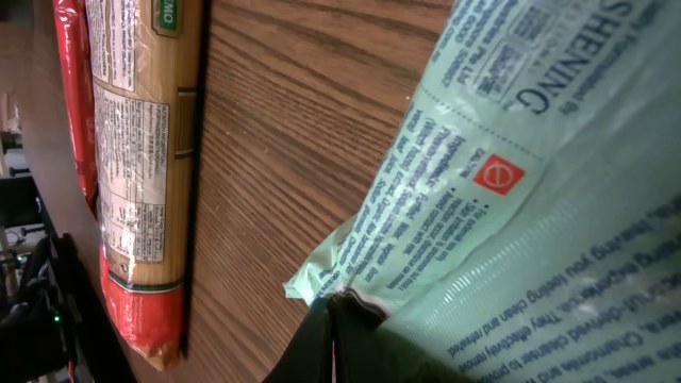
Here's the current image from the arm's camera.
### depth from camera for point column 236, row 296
160mm

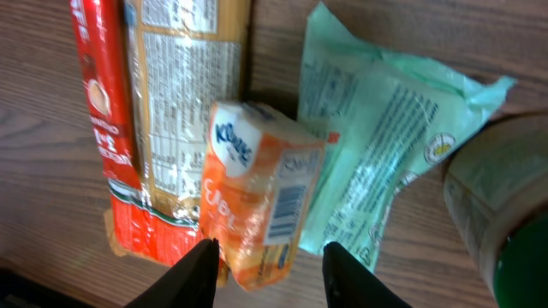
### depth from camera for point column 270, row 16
135mm

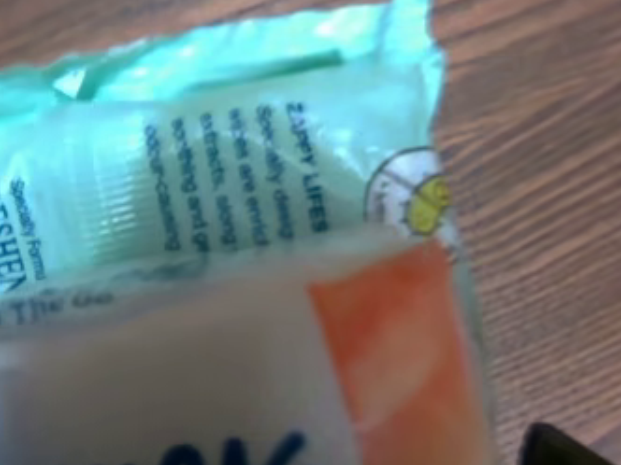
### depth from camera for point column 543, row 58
182mm

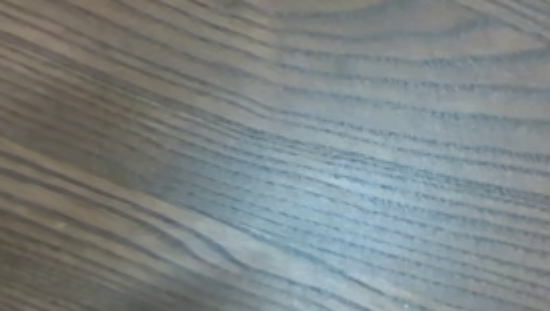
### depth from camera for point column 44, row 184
253mm

